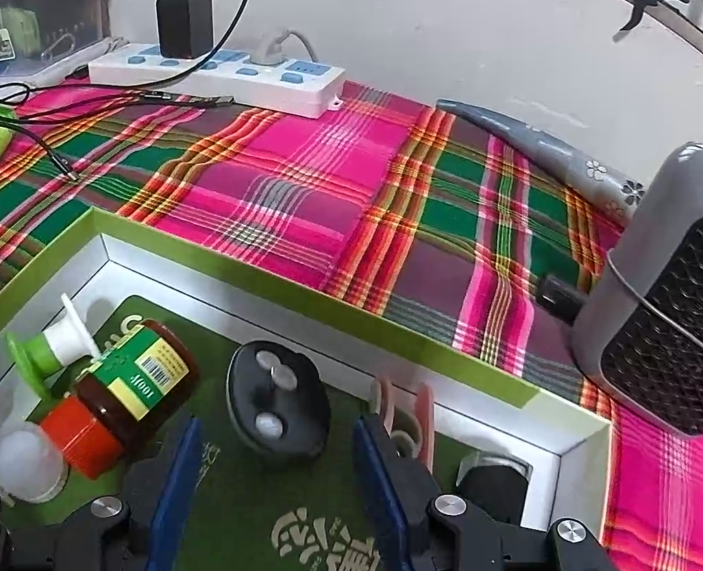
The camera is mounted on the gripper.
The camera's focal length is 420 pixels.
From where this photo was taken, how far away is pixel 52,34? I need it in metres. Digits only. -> 0.378
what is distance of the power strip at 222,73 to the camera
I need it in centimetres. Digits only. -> 31.6
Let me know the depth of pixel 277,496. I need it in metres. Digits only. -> 0.130
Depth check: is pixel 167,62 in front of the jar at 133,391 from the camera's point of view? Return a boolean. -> False
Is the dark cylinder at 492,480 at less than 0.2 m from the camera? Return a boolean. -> True
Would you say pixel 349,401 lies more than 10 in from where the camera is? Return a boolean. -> False
